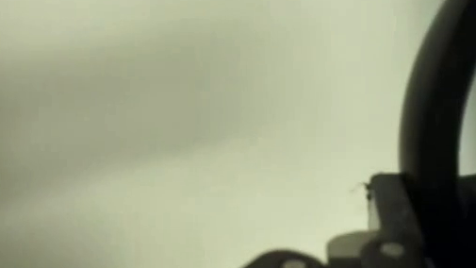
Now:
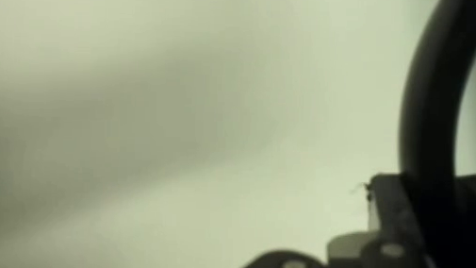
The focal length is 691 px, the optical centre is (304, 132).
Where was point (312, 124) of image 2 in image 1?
[302, 117]
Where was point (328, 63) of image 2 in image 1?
[321, 59]
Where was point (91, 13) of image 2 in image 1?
[86, 1]
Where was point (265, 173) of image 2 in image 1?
[251, 162]
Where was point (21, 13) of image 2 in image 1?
out of view
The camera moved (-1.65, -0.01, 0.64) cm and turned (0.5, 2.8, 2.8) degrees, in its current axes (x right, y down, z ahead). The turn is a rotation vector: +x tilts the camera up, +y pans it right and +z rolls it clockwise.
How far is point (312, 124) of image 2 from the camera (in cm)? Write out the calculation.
Same point in image 1: (302, 117)
Lens distortion: small
With the camera's turn undone = (302, 117) rotated by (-0.5, -2.8, -2.8) degrees = (268, 124)
Shift in x = 268 - 312 = -44 px
Pixels from centre = 268 - 304 = -36 px
Depth = (focal length · move right - pixels from centre · move ahead) / shift = (691 · (-1.65) - (-36) · 0.64) / (-44) = (-1140.15 - (-23.04)) / (-44) = -1117.11 / (-44) = 25.4 cm
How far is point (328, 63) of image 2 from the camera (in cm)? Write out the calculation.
Same point in image 1: (321, 59)
Lens distortion: small
With the camera's turn undone = (321, 59) rotated by (-0.5, -2.8, -2.8) degrees = (284, 65)
Shift in x = 284 - 328 = -44 px
Pixels from centre = 284 - 304 = -20 px
Depth = (focal length · move right - pixels from centre · move ahead) / shift = (691 · (-1.65) - (-20) · 0.64) / (-44) = (-1140.15 - (-12.8)) / (-44) = -1127.35 / (-44) = 25.6 cm
